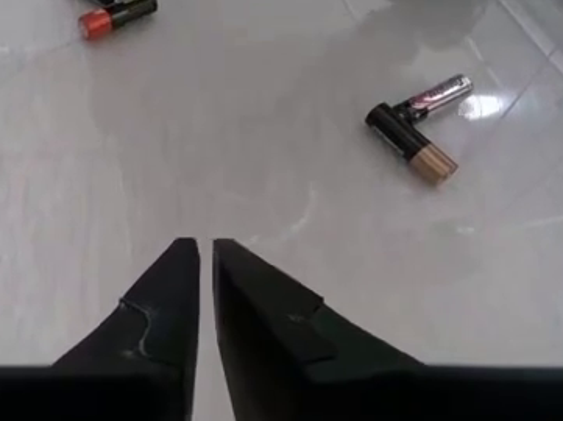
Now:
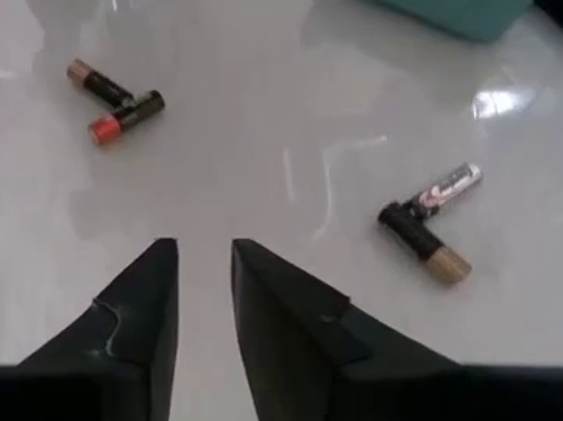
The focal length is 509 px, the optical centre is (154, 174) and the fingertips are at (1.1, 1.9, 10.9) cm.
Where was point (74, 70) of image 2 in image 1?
out of view
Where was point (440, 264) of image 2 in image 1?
[425, 162]
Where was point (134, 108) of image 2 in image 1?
[127, 4]
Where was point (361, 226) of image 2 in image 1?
[348, 127]
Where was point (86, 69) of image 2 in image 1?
out of view
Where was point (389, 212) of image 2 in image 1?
[377, 113]
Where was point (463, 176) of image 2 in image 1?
[454, 86]
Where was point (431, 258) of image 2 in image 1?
[416, 156]
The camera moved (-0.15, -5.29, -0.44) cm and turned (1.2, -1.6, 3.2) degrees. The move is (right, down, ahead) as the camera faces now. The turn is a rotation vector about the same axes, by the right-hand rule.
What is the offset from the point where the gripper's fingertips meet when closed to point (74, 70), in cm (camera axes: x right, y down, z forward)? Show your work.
Match in image 1: out of view, so can't triangulate
Depth ≈ 32.9 cm
Right of the camera = (x − centre x) × depth / focal length = (74 − 154) × 32.9 / 509 = -5.2 cm
Down from the camera = (y − centre y) × depth / focal length = (70 − 174) × 32.9 / 509 = -6.7 cm
Offset = (right, down, depth) − fingertips = (-5.2, -6.7, 32.9) − (1.1, 1.9, 10.9) = (-6.3, -8.6, 22.0) cm
Between the fingers? no
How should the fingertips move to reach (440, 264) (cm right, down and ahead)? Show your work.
Match in image 1: (425, 162)
Lens distortion: small
Without the rotation = (425, 162) rotated by (-1.2, 1.6, -3.2) degrees = (443, 157)
Parallax in y = 157 − 264 = -107 px
Pixels from centre = 157 − 174 = -17 px
Depth = (focal length × move down − pixels from centre × move ahead) / parallax = (509 × (-5.29) − (-17) × (-0.44)) / (-107) = (-2692.61 − 7.48) / (-107) = -2700.09 / (-107) = 25.2 cm
Right of the camera = (x − centre x) × depth / focal length = (440 − 154) × 25.2 / 509 = 14.2 cm
Down from the camera = (y − centre y) × depth / focal length = (264 − 174) × 25.2 / 509 = 4.5 cm
Offset = (right, down, depth) − fingertips = (14.2, 4.5, 25.2) − (1.1, 1.9, 10.9) = (13.1, 2.6, 14.3) cm
Between the fingers? no
